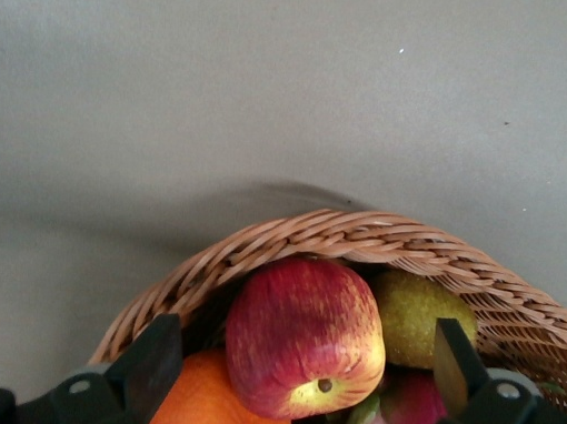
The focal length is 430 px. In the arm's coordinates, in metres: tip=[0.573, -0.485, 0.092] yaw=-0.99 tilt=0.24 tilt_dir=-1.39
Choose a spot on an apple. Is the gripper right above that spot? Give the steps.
Apple: at (305, 336)
Where the gripper would land: (307, 338)
Offset right in the picture ≈ -0.001 m
Offset up in the picture ≈ 0.001 m
Picture right, in the arm's axes = (cos(yaw), sin(yaw)) = (cos(-0.99), sin(-0.99)) = (0.549, -0.836)
Picture up, in the arm's axes = (-sin(yaw), cos(yaw)) = (0.836, 0.549)
Move = offset right * picture right + offset up * picture up = -0.001 * (0.549, -0.836) + 0.001 * (0.836, 0.549) = (0.000, 0.001) m
New position = tip + move = (0.573, -0.485) + (0.000, 0.001) = (0.573, -0.484) m
Distance to move = sqrt(0.000^2 + 0.001^2) = 0.001 m
Lined up (within 0.02 m)? 0.001 < 0.02, so yes
